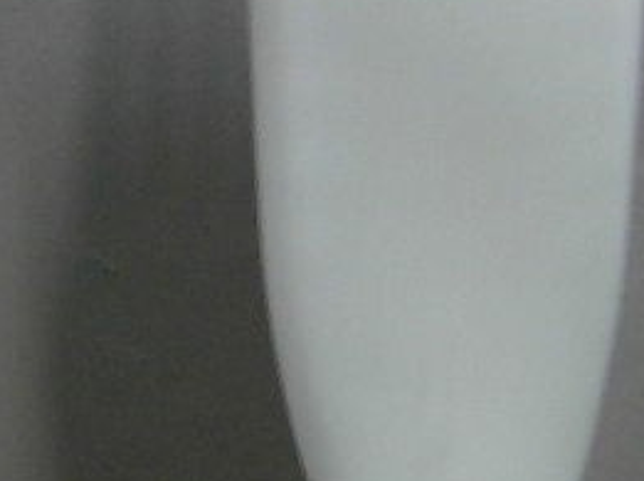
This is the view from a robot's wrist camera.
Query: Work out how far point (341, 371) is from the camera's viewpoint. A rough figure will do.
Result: 12 cm
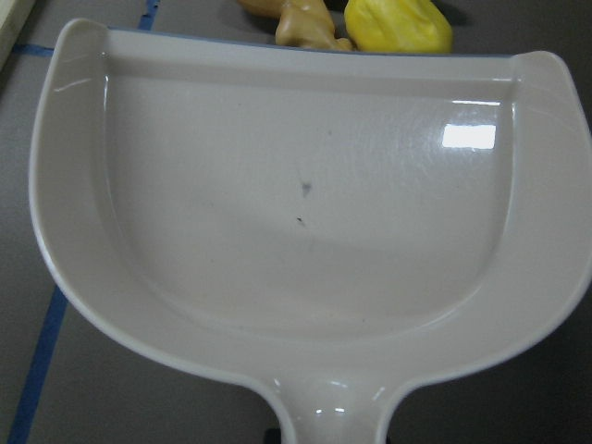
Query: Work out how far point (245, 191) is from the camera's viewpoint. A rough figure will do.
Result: 21 cm
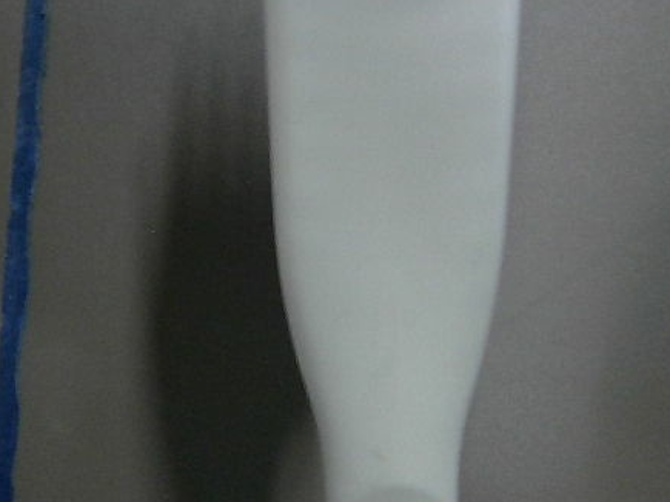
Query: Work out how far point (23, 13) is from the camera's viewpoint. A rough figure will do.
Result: 26 cm
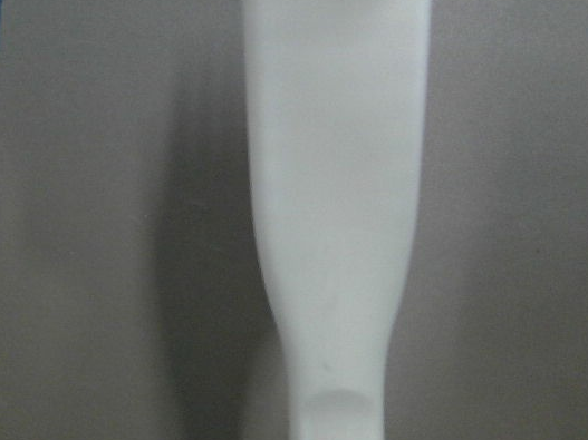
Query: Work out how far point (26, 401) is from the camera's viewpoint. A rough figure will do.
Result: 24 cm
